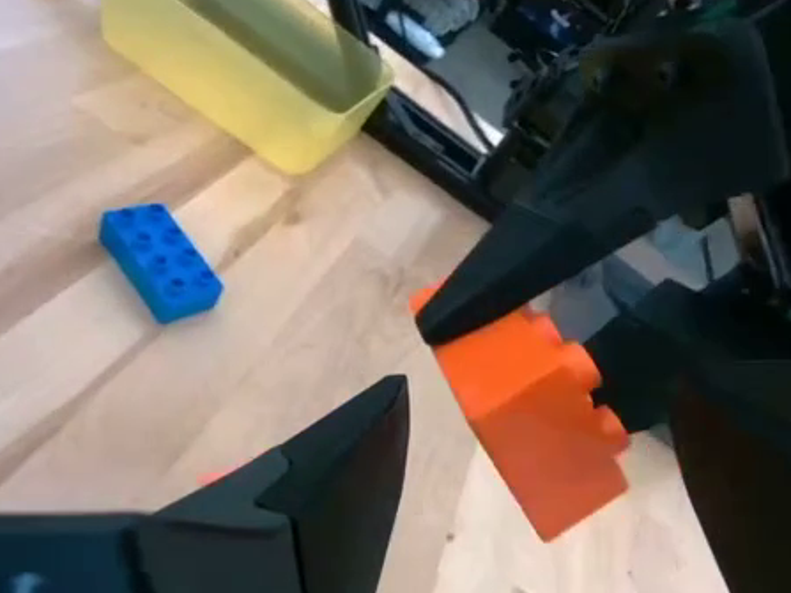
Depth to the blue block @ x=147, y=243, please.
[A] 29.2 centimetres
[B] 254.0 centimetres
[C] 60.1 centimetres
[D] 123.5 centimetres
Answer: [A] 29.2 centimetres
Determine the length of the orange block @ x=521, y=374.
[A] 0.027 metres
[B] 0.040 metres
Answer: [B] 0.040 metres
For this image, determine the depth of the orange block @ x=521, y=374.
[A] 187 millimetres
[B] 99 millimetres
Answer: [B] 99 millimetres
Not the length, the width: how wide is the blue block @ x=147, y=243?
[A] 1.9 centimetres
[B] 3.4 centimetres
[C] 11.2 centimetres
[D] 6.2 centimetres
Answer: [B] 3.4 centimetres
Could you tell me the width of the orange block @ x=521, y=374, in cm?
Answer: 1.9 centimetres
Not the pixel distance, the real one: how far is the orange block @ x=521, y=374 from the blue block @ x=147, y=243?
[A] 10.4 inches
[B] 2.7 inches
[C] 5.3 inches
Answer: [A] 10.4 inches
